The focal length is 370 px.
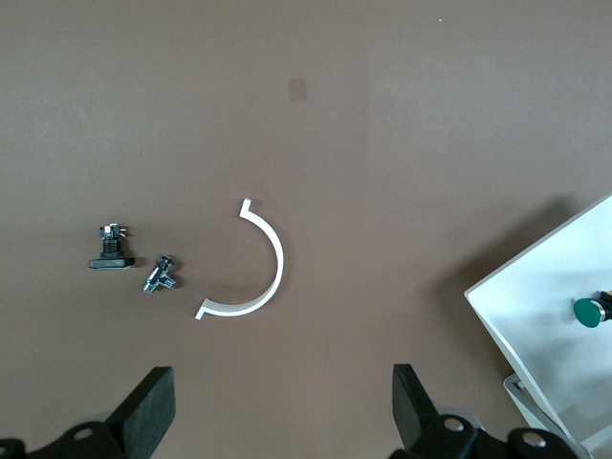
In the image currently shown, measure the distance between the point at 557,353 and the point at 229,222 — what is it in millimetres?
531

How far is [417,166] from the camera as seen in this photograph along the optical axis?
540mm

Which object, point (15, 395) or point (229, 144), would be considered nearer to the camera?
point (229, 144)

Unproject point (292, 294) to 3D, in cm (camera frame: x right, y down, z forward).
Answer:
(-2.6, 9.3, 57.1)

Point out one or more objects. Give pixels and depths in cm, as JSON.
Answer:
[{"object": "drawer", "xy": [545, 306], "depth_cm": 53.5}]

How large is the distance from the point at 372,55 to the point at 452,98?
0.424 ft

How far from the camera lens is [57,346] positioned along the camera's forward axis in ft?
1.879

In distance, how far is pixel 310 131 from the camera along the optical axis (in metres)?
0.524

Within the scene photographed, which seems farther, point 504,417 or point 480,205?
point 504,417

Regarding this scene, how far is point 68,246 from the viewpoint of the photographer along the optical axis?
1.779 ft

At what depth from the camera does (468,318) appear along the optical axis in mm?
591

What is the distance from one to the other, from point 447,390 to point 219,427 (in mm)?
385

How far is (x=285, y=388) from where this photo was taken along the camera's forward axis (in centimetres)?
60.3

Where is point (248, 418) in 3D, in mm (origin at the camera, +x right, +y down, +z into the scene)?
(-101, 306, 611)

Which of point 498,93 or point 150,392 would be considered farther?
point 498,93

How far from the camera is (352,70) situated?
50.9 cm

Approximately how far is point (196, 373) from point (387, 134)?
472 millimetres

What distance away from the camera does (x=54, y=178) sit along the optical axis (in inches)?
20.56
